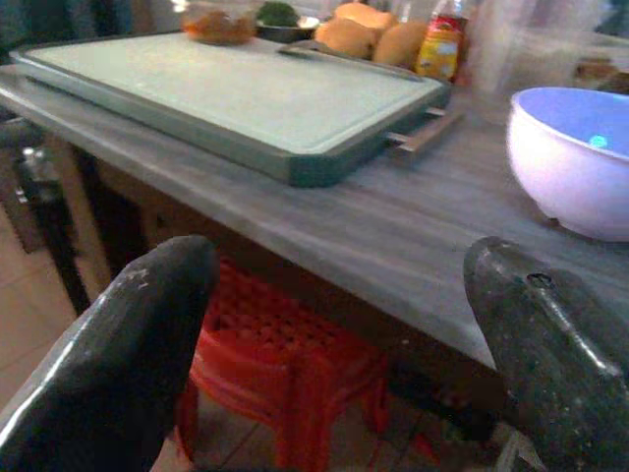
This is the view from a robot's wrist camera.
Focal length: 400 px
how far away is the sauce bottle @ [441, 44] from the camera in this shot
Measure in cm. 49.5 centimeters
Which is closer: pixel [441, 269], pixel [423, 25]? Pixel [441, 269]
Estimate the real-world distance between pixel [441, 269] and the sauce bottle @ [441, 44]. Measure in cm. 38.5 centimeters
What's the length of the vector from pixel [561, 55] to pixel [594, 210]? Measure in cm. 26.0 centimeters
